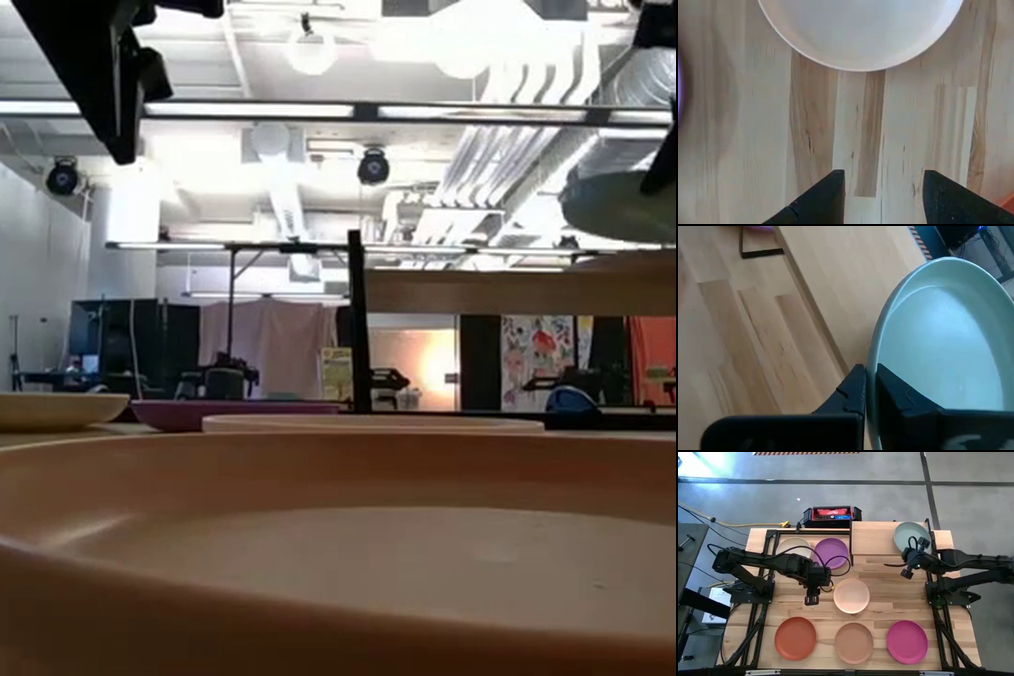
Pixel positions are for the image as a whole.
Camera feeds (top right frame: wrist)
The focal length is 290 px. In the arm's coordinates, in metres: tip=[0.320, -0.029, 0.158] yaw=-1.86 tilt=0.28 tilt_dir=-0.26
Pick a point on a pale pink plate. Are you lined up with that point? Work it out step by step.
Pale pink plate: at (859, 13)
Going straight down, the gripper lands at: (874, 140)
Error right in the image ≈ -0.014 m
Error up in the image ≈ 0.117 m
Image right, in the arm's axes = (cos(yaw), sin(yaw)) = (cos(-1.86), sin(-1.86)) = (-0.285, -0.958)
Image up, in the arm's axes = (-sin(yaw), cos(yaw)) = (0.958, -0.285)
Move = error right * image right + error up * image up = -0.014 * (-0.285, -0.958) + 0.117 * (0.958, -0.285) = (0.116, -0.020) m
Target = tip + move = (0.320, -0.029) + (0.116, -0.020) = (0.436, -0.049) m
Distance to move = sqrt(0.116^2 + (-0.020)^2) = 0.118 m
Lined up (within 0.02 m)? 0.118 >= 0.02, so no
